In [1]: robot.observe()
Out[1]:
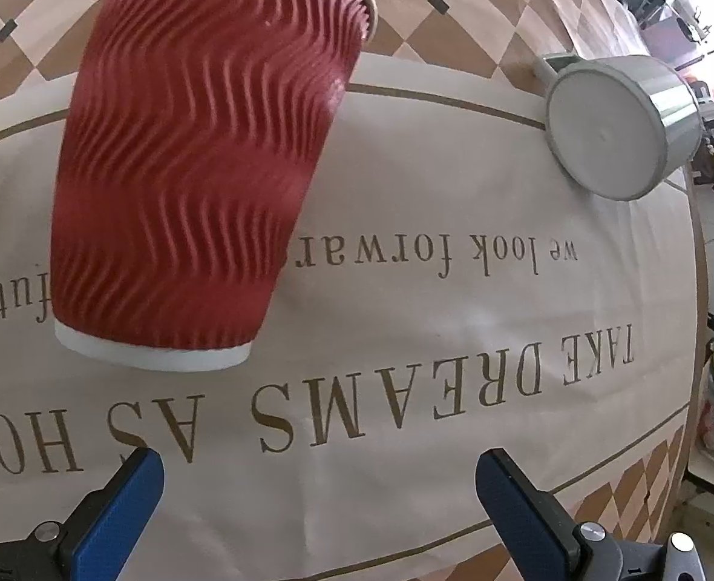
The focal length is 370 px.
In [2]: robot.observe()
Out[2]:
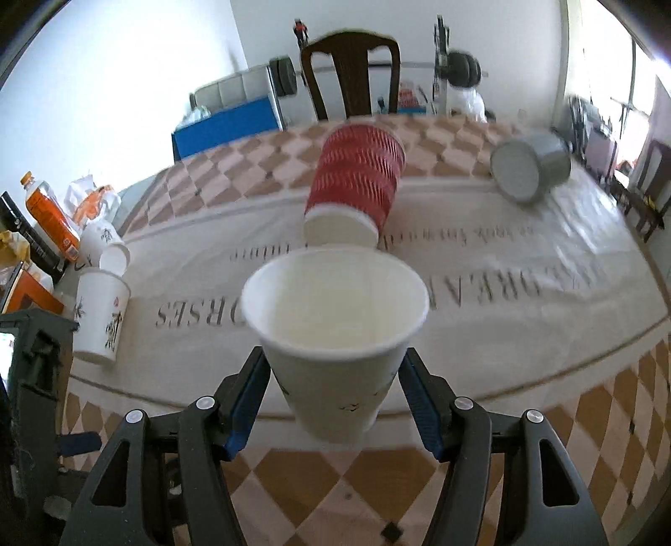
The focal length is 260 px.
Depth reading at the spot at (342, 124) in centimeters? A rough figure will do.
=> About 39 centimeters.
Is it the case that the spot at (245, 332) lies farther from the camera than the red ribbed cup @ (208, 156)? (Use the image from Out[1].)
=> Yes.
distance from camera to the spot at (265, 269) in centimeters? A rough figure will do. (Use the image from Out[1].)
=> About 9 centimeters.
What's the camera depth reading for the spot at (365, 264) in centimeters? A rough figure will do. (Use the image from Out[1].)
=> About 15 centimeters.
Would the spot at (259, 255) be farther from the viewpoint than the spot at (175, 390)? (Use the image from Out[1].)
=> No.
